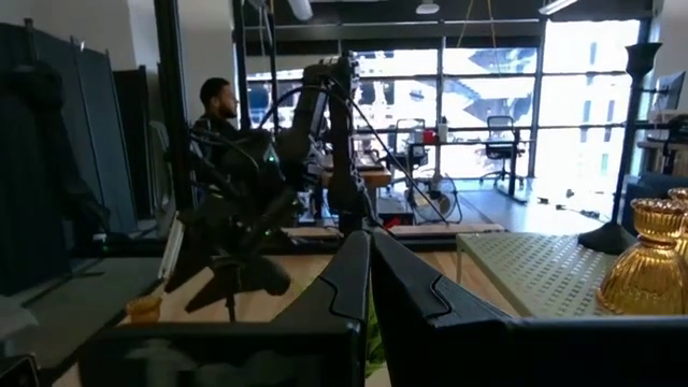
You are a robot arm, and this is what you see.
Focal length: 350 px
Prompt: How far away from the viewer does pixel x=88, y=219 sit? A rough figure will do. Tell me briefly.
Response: From the viewpoint of this photo, pixel x=88, y=219 is 77 centimetres away.

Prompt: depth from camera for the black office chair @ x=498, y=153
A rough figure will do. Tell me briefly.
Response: The black office chair @ x=498, y=153 is at a depth of 426 centimetres.

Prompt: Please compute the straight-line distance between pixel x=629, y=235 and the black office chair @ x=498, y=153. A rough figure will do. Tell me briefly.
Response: A straight line from pixel x=629, y=235 to the black office chair @ x=498, y=153 would be 419 centimetres long.

